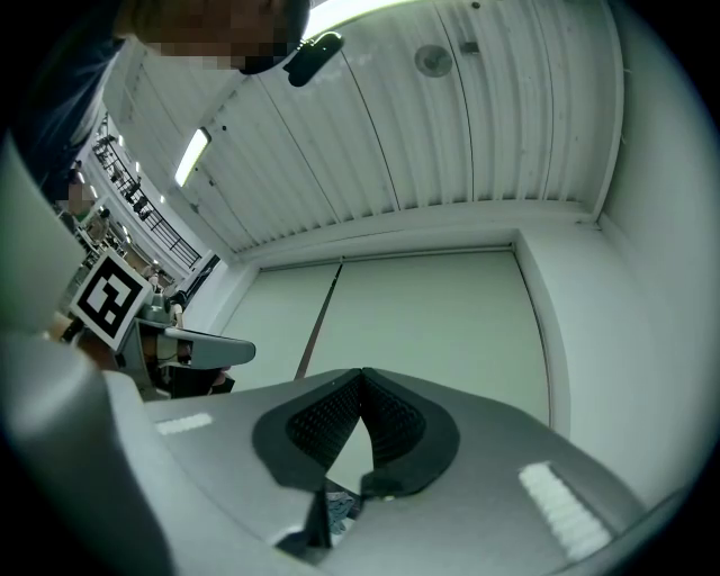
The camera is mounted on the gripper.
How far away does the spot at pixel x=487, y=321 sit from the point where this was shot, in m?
0.912 m, roughly.
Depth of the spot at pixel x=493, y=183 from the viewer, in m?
The spot at pixel x=493, y=183 sits about 1.047 m away.
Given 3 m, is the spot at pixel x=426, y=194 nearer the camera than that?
yes
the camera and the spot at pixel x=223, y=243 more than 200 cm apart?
yes
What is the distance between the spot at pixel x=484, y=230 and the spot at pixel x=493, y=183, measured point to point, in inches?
16.4 in or so.
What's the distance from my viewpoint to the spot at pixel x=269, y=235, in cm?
Its depth is about 231.2 cm.
